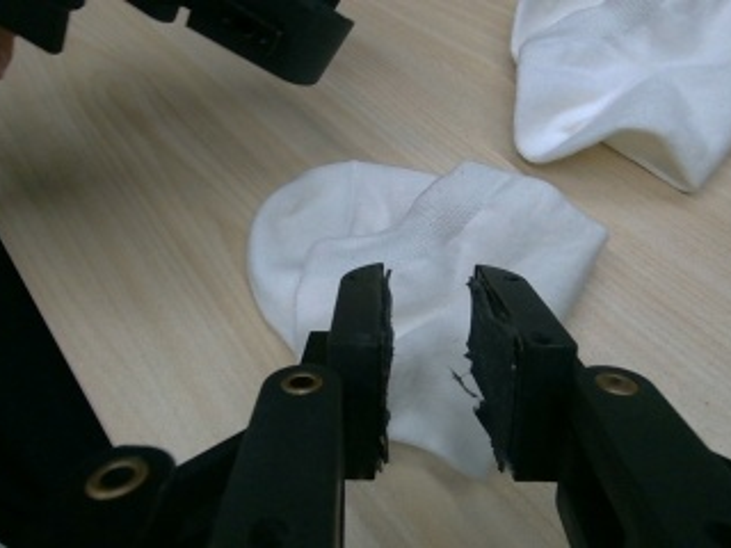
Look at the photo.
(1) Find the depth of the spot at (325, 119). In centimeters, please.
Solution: Looks like 19.9 centimeters.
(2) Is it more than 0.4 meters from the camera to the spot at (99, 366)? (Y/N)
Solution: N.
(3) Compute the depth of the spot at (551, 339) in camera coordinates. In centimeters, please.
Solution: That's 6.6 centimeters.
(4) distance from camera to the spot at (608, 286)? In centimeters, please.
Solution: 14.8 centimeters, roughly.
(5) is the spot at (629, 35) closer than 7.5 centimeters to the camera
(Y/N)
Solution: N.
